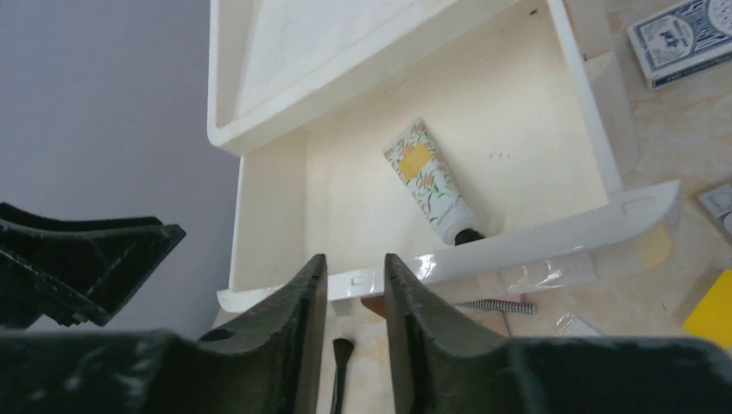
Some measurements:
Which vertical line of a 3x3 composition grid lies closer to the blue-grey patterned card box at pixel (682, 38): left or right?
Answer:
right
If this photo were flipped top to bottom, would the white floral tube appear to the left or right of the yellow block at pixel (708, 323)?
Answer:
left
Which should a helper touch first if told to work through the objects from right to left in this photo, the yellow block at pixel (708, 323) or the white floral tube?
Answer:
the yellow block
